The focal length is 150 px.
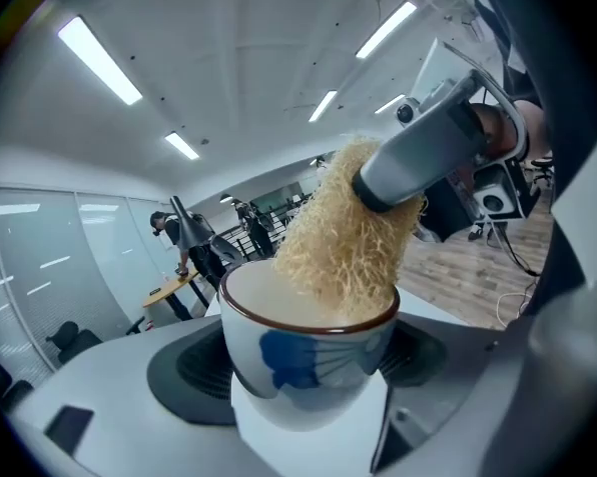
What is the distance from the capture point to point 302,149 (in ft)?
15.95

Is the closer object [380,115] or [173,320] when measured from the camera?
[173,320]

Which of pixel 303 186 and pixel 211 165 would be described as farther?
pixel 303 186

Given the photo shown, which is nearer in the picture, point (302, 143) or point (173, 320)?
point (173, 320)

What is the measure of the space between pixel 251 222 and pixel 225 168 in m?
2.41

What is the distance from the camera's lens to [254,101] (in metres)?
2.90

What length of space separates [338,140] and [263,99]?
3.25 metres

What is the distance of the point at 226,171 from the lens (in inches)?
169.07

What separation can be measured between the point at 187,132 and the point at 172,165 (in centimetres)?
128.0

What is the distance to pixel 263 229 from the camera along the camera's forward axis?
3.55 m

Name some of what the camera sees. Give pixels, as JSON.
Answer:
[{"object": "white cup", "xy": [305, 355]}, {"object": "straw-coloured fibre scrubber", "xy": [345, 249]}]

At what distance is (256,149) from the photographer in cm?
436.1

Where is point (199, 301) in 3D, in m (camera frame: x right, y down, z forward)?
(-2.046, 1.308, 2.694)

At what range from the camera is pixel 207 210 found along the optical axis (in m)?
4.89

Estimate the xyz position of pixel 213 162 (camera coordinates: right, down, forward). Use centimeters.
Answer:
(-260.9, -234.0, 403.2)

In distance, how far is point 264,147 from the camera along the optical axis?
14.498ft

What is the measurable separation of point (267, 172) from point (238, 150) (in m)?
1.20

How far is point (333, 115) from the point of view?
4.55m
